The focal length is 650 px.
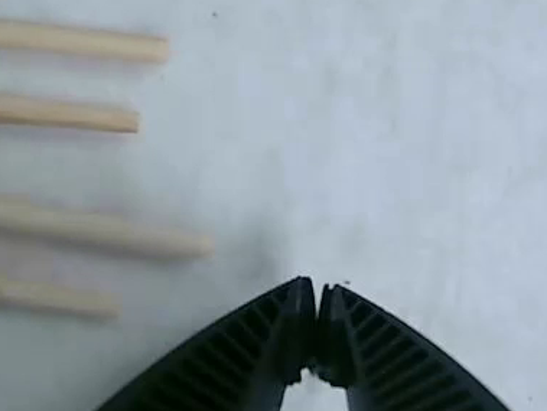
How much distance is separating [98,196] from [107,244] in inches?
0.39

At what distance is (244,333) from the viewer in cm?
11.1

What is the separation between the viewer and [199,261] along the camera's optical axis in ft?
0.471

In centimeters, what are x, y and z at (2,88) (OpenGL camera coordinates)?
(-5.4, 2.3, -13.5)

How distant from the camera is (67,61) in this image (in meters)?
0.138

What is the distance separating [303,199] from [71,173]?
5.0 centimetres

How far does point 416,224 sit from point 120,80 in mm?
75

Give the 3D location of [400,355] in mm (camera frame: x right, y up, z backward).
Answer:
(20, -24, -103)

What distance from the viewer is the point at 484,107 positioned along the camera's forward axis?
0.523 feet

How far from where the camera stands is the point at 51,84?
13.7 centimetres

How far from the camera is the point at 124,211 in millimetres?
140

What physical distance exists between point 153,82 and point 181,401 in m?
0.072

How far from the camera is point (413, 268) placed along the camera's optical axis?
15.5 centimetres

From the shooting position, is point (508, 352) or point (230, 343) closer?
point (230, 343)

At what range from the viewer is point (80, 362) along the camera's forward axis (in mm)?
137

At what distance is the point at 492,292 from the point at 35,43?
0.388 ft

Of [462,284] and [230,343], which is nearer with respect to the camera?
[230,343]

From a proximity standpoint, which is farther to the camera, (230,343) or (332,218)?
(332,218)

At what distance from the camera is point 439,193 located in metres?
0.157

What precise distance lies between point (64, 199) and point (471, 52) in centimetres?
10.1

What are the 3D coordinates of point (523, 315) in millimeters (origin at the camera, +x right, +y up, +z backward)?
(63, -28, -162)
